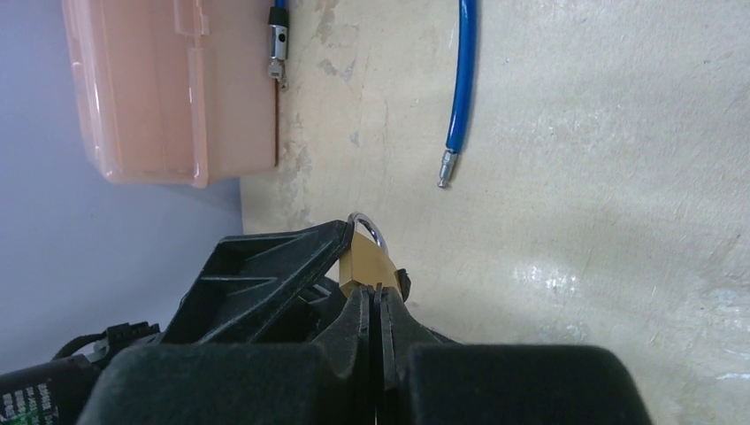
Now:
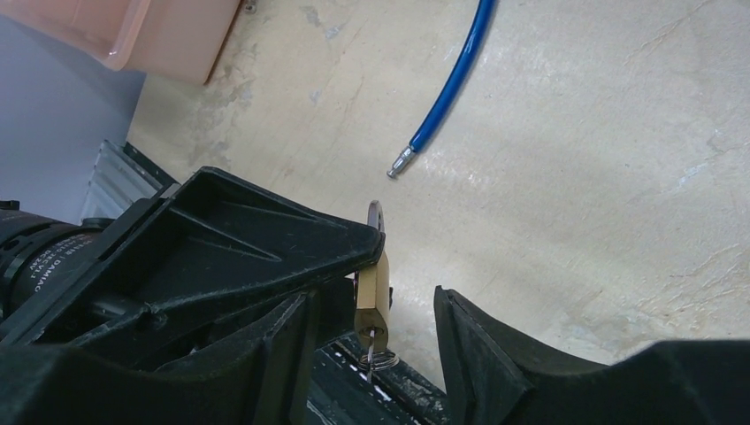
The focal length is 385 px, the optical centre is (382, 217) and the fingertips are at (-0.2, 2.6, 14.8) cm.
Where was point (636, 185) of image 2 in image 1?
[732, 81]
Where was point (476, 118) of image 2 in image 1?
[502, 91]
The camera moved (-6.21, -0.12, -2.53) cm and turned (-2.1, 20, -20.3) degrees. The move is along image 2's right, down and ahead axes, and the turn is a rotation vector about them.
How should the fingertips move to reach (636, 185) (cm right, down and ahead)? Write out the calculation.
Match in image 1: (732, 81)
Lens distortion: small
With the camera's turn undone = (732, 81) rotated by (2.1, -20, 20.3) degrees = (563, 179)
Parallax in x = 563 − 636 = -73 px
Pixels from centre = 563 − 382 = 181 px
Depth = (focal length × move right − pixels from centre × move ahead) ÷ parallax = (385 × (-6.21) − 181 × (-2.53)) ÷ (-73) = (-2390.85 − (-457.93)) ÷ (-73) = -1932.92 ÷ (-73) = 26.5 cm
Right of the camera ≈ 17.7 cm
Down from the camera ≈ -2.2 cm
Offset = (right, down, depth) − fingertips = (17.7, -2.2, 26.5) − (-0.2, 2.6, 14.8) = (17.9, -4.8, 11.7) cm
Would closing now pinch that exact spot? no
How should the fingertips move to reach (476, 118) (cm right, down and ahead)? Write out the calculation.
Match in image 1: (502, 91)
Lens distortion: small
With the camera's turn undone = (502, 91) rotated by (2.1, -20, 20.3) degrees = (403, 108)
Parallax in x = 403 − 476 = -73 px
Pixels from centre = 403 − 382 = 21 px
Depth = (focal length × move right − pixels from centre × move ahead) ÷ parallax = (385 × (-6.21) − 21 × (-2.53)) ÷ (-73) = (-2390.85 − (-53.13)) ÷ (-73) = -2337.72 ÷ (-73) = 32.0 cm
Right of the camera = (x − centre x) × depth ÷ focal length = (476 − 382) × 32.0 ÷ 385 = 7.8 cm
Down from the camera = (y − centre y) × depth ÷ focal length = (118 − 217) × 32.0 ÷ 385 = -8.2 cm
Offset = (right, down, depth) − fingertips = (7.8, -8.2, 32.0) − (-0.2, 2.6, 14.8) = (8.0, -10.8, 17.2) cm
Would closing now pinch that exact spot? no
